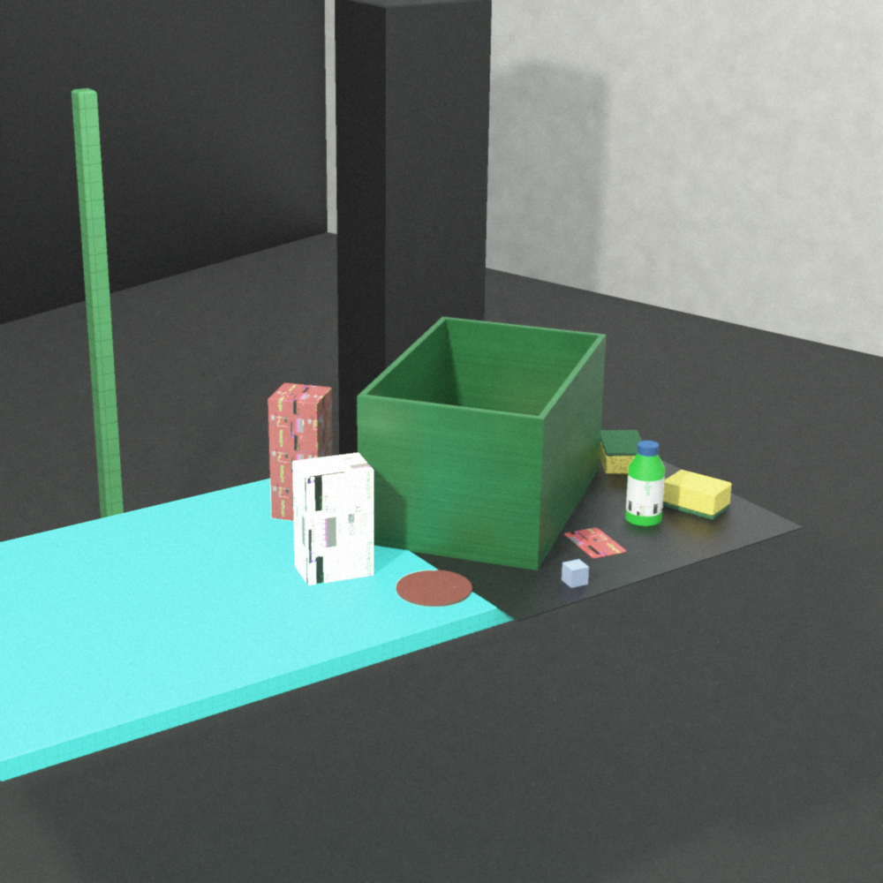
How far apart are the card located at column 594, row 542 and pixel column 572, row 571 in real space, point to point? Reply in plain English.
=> I get 15 cm.
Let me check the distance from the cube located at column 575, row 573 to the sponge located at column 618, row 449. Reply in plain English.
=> Close to 41 cm.
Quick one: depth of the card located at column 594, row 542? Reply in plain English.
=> About 233 cm.
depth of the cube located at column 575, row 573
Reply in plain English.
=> It's 219 cm away.
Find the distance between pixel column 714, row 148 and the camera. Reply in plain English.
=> 567 cm, roughly.
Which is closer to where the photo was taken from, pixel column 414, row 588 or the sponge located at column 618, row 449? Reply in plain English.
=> That would be pixel column 414, row 588.
